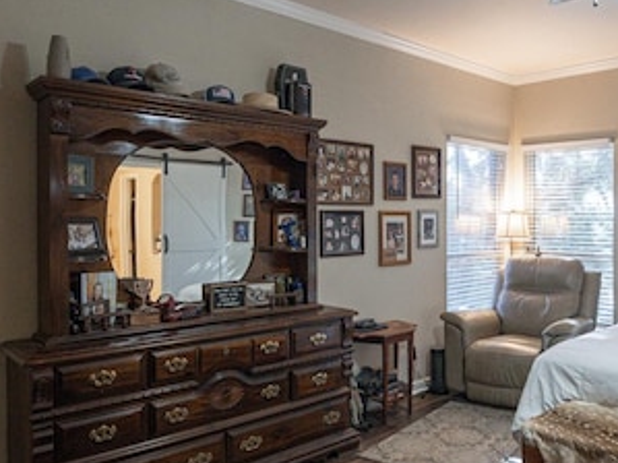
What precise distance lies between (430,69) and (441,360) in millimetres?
2359

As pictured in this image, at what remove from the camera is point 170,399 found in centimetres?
297

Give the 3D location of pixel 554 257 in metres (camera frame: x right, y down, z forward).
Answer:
(2.13, 0.22, 4.85)

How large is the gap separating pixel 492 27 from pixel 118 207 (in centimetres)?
270

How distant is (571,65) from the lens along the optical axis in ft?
16.0

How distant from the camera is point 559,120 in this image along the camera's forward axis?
200 inches

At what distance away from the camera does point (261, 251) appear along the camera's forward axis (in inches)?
147

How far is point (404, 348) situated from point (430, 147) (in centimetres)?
163

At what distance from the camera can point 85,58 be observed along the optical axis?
10.6 ft

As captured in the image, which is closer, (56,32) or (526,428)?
(526,428)

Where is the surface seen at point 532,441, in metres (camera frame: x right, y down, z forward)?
(0.97, 0.91, 2.44)

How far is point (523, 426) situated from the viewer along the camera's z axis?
2.53 meters

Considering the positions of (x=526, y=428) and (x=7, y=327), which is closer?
(x=526, y=428)

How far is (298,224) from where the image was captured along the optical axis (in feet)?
12.3

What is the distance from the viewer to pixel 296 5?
3.89m

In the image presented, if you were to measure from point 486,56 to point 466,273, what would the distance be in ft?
6.17

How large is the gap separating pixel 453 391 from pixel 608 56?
3.04 metres

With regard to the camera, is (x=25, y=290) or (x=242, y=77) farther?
(x=242, y=77)

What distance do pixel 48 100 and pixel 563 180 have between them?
4087mm

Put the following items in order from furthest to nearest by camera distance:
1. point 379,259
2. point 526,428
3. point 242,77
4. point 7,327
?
point 379,259 → point 242,77 → point 7,327 → point 526,428

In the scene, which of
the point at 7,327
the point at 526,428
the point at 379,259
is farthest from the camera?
the point at 379,259

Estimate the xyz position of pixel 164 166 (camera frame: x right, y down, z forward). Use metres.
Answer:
(-0.72, -0.34, 3.33)

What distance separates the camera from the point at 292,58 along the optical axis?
13.0 feet
